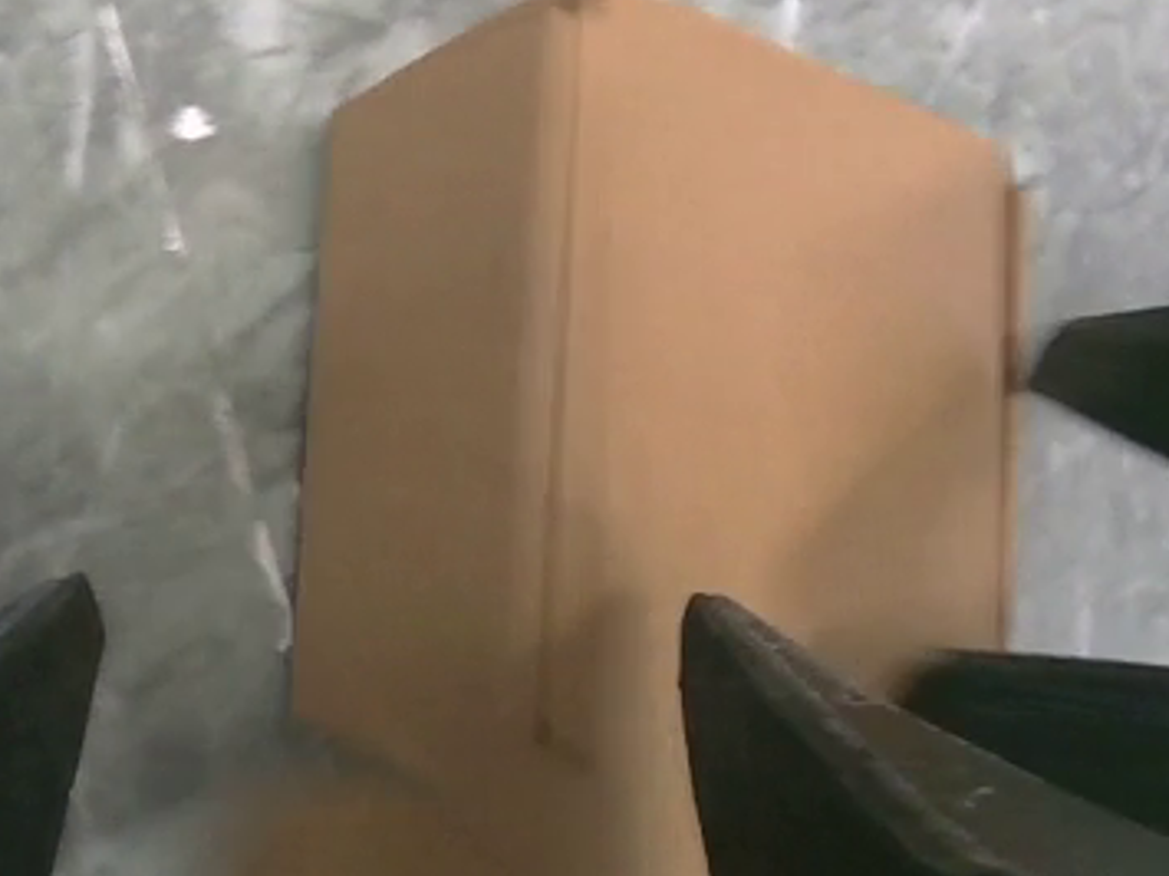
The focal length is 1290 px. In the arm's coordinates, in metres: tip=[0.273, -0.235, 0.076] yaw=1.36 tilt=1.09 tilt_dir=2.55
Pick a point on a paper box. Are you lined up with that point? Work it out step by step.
Paper box: pixel (670, 423)
Spot straight below the gripper: (161, 603)
Error right in the image ≈ 0.044 m
Error up in the image ≈ 0.026 m
Image right, in the arm's axes = (cos(yaw), sin(yaw)) = (cos(1.36), sin(1.36)) = (0.209, 0.978)
Image up, in the arm's axes = (-sin(yaw), cos(yaw)) = (-0.978, 0.209)
Move = error right · image right + error up · image up = 0.044 · (0.209, 0.978) + 0.026 · (-0.978, 0.209) = (-0.016, 0.048) m
New position = tip + move = (0.273, -0.235) + (-0.016, 0.048) = (0.257, -0.187) m
Length of the move = √((-0.016)² + 0.048²) = 0.051 m
Lined up (within 0.02 m)? 0.051 ≥ 0.02, so no
